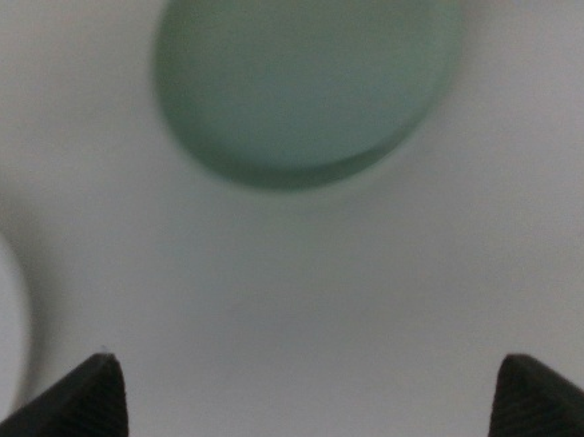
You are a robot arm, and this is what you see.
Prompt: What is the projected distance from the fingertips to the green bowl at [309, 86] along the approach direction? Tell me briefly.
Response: 27.9 centimetres from the fingertips.

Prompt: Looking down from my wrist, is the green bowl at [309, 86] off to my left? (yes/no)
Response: no

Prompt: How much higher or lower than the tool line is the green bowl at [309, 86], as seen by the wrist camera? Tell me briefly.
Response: Roughly 3.5 centimetres up.

